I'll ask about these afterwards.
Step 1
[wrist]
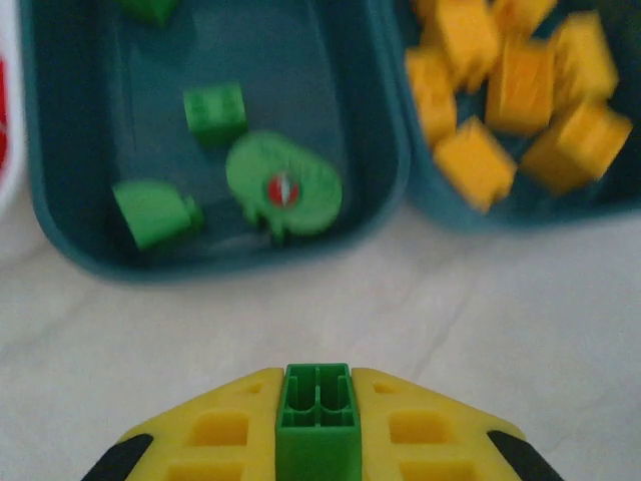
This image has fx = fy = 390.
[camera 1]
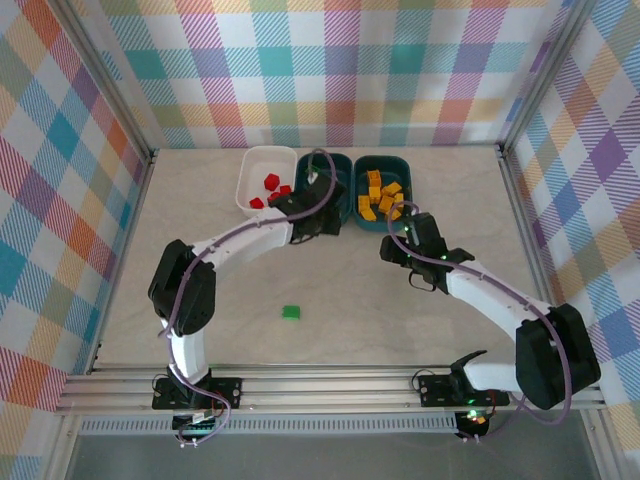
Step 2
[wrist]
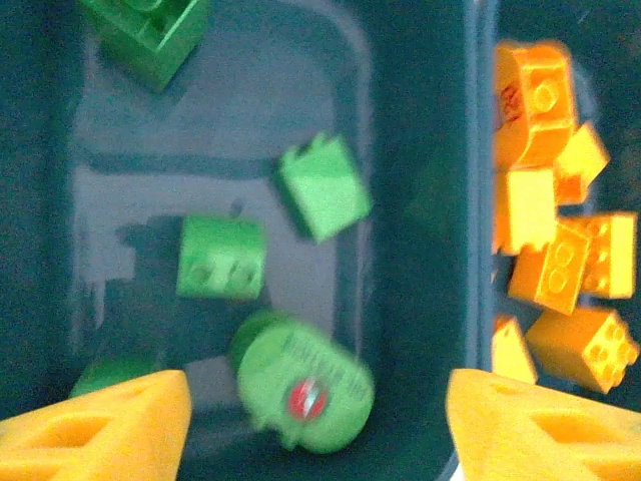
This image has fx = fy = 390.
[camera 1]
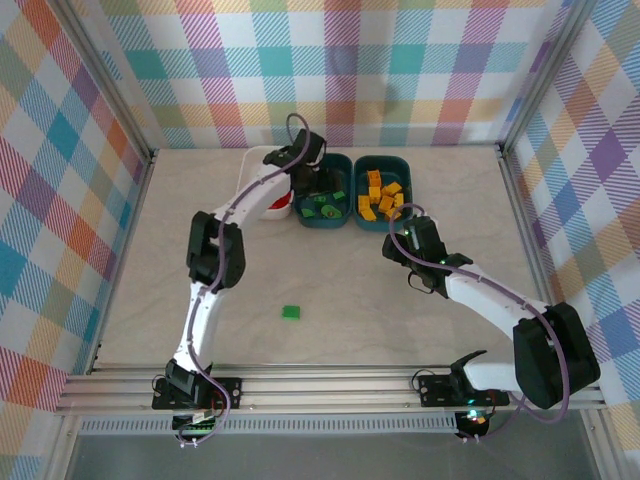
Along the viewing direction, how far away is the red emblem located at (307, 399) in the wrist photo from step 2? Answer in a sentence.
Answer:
The depth at the red emblem located at (307, 399) in the wrist photo from step 2 is 16.0 cm.
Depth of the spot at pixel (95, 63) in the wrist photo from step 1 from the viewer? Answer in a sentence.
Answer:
The estimated depth of the spot at pixel (95, 63) in the wrist photo from step 1 from the camera is 22.7 cm.
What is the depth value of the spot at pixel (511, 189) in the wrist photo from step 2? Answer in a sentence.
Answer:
The spot at pixel (511, 189) in the wrist photo from step 2 appears at a camera distance of 19.7 cm.
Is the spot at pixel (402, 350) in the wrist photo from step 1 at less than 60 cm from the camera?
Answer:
Yes.
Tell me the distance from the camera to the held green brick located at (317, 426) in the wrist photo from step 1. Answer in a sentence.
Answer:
From the lens, the held green brick located at (317, 426) in the wrist photo from step 1 is about 7.0 cm away.
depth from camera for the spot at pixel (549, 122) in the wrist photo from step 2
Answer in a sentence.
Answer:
The spot at pixel (549, 122) in the wrist photo from step 2 lies at roughly 19.4 cm from the camera.
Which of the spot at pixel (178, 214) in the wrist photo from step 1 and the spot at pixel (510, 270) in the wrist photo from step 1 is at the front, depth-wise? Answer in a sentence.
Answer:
Out of the spot at pixel (178, 214) in the wrist photo from step 1 and the spot at pixel (510, 270) in the wrist photo from step 1, closest to the camera is the spot at pixel (178, 214) in the wrist photo from step 1.
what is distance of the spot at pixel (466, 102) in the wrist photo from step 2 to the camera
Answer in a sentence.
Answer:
The range from the camera to the spot at pixel (466, 102) in the wrist photo from step 2 is 15.0 cm.
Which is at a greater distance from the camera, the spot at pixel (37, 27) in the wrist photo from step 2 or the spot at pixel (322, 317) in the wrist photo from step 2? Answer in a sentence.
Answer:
Checking the spot at pixel (37, 27) in the wrist photo from step 2 against the spot at pixel (322, 317) in the wrist photo from step 2, the farther from the camera turns out to be the spot at pixel (322, 317) in the wrist photo from step 2.
